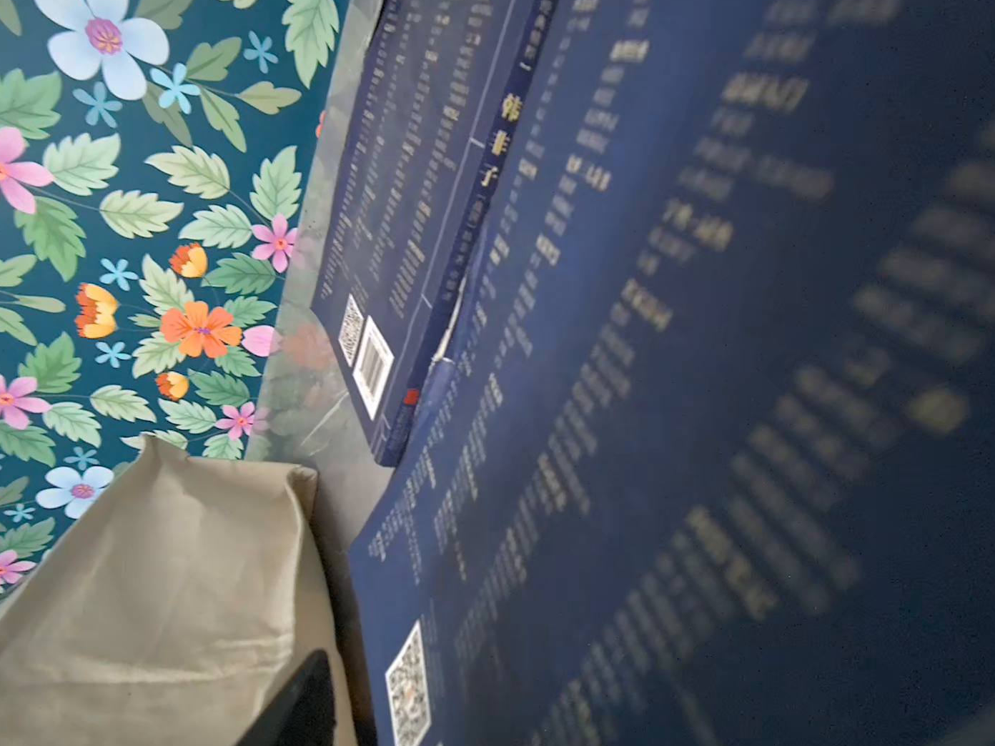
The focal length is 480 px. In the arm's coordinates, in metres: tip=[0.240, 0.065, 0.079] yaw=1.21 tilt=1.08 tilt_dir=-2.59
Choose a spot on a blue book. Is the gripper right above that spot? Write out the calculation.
Blue book: at (458, 41)
Going straight down, the gripper lands at: (466, 676)
Error right in the picture ≈ -0.031 m
Error up in the picture ≈ 0.159 m
Picture right, in the arm's axes = (cos(yaw), sin(yaw)) = (cos(1.21), sin(1.21)) = (0.353, 0.936)
Picture up, in the arm's axes = (-sin(yaw), cos(yaw)) = (-0.936, 0.353)
Move = error right * picture right + error up * picture up = -0.031 * (0.353, 0.936) + 0.159 * (-0.936, 0.353) = (-0.160, 0.027) m
New position = tip + move = (0.240, 0.065) + (-0.160, 0.027) = (0.080, 0.092) m
Length of the move = sqrt((-0.160)^2 + 0.027^2) = 0.162 m
Lined up (within 0.02 m)? 0.162 >= 0.02, so no
